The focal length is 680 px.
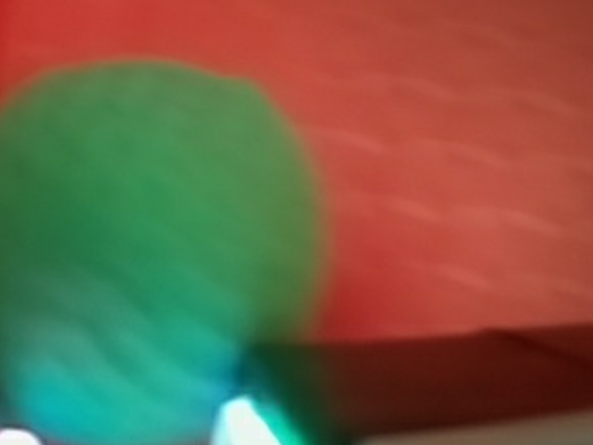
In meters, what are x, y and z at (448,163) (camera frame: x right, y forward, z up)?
(0.022, 0.105, 0.009)

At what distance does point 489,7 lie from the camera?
0.106 metres

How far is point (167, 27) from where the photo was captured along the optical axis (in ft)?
0.320

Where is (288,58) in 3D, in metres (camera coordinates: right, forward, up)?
(-0.001, 0.101, 0.024)

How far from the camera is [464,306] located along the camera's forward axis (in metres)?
0.105

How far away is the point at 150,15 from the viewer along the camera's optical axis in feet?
0.318

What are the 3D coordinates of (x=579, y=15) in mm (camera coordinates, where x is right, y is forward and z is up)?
(42, 109, 31)

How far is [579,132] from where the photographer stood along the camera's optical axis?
0.357 feet

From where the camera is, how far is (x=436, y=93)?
10.5cm

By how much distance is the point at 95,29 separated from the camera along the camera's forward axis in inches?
3.76

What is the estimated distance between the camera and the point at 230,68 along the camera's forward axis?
0.325 ft

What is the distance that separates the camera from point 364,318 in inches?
4.04
